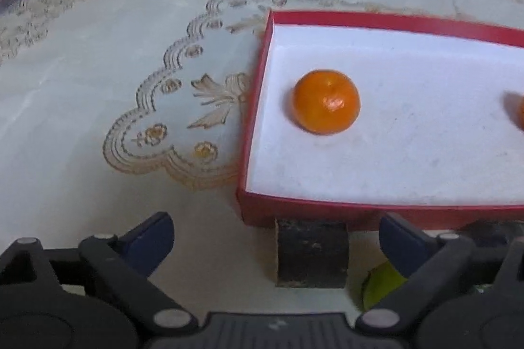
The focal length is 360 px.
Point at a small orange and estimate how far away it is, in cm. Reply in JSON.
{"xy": [325, 98], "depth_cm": 21.7}
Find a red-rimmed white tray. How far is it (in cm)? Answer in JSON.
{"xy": [436, 148], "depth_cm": 22.4}
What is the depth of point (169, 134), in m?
0.242
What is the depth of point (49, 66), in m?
0.313
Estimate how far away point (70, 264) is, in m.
0.082
